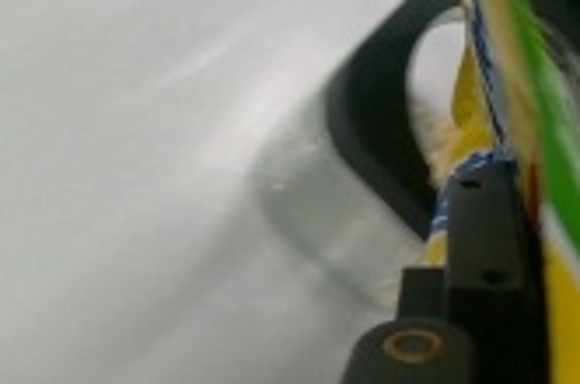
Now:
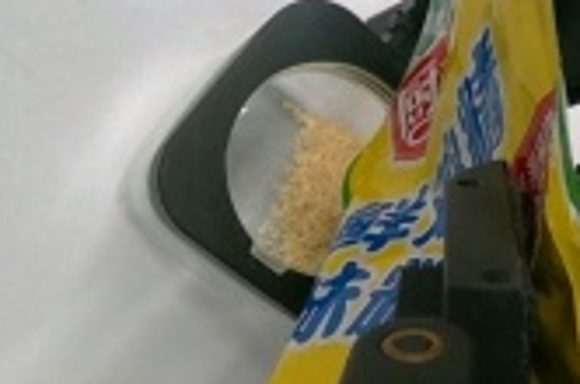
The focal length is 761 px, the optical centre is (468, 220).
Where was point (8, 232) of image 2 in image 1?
[133, 203]
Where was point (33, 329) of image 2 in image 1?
[147, 312]
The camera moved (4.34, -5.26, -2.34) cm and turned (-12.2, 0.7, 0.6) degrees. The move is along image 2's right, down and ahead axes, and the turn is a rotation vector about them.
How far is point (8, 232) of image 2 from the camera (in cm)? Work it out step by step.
Match in image 1: (133, 203)
Lens distortion: small
With the camera's turn undone = (133, 203) rotated by (12.2, -0.7, -0.6) degrees = (111, 41)
Shift in y = 41 - 232 = -191 px
Pixels from centre = 41 - 220 = -179 px
Depth = (focal length · move down - pixels from centre · move ahead) / shift = (761 · (-5.26) - (-179) · (-2.34)) / (-191) = (-4002.86 - 418.86) / (-191) = -4421.72 / (-191) = 23.2 cm
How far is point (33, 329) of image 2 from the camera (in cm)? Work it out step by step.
Match in image 1: (147, 312)
Lens distortion: small
With the camera's turn undone = (147, 312) rotated by (12.2, -0.7, -0.6) degrees = (137, 153)
Shift in y = 153 - 329 = -176 px
Pixels from centre = 153 - 220 = -67 px
Depth = (focal length · move down - pixels from centre · move ahead) / shift = (761 · (-5.26) - (-67) · (-2.34)) / (-176) = (-4002.86 - 156.78) / (-176) = -4159.64 / (-176) = 23.6 cm
